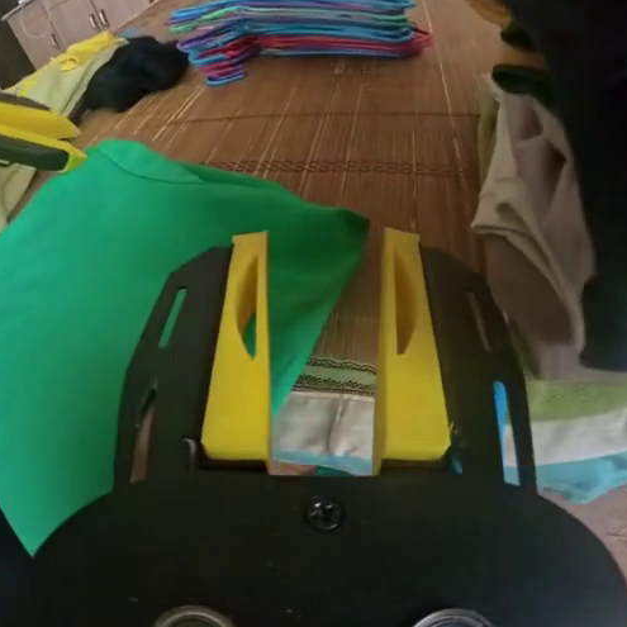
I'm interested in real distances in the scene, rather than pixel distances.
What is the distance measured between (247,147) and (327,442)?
1.150ft

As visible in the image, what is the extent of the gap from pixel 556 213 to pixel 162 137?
516mm

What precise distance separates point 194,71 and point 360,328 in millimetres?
634

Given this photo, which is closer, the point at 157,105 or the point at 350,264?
the point at 350,264

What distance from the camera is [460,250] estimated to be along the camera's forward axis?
286 mm

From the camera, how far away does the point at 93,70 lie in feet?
1.827

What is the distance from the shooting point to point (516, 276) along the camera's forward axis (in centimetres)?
21.4

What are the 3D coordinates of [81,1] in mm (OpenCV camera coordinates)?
(-1533, -1855, 1385)

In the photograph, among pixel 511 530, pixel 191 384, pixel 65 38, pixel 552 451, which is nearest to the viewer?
pixel 511 530

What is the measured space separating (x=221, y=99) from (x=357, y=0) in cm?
26.6

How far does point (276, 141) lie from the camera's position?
1.324 feet

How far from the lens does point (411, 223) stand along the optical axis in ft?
1.009

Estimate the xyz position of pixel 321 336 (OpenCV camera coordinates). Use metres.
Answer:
(0.006, 0.017, 0.273)

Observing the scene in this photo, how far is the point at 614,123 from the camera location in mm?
53

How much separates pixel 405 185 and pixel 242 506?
0.336 meters

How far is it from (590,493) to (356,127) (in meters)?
0.456

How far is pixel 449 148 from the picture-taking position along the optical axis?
0.345 meters

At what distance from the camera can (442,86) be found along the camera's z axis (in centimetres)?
40.7

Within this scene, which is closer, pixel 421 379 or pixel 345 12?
pixel 421 379

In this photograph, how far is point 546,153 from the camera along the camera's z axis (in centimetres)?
18.7

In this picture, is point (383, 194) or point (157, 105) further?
point (157, 105)

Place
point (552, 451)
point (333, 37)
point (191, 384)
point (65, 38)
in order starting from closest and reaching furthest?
point (191, 384), point (552, 451), point (333, 37), point (65, 38)

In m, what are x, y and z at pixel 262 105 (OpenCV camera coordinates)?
(-0.077, -0.297, 0.455)
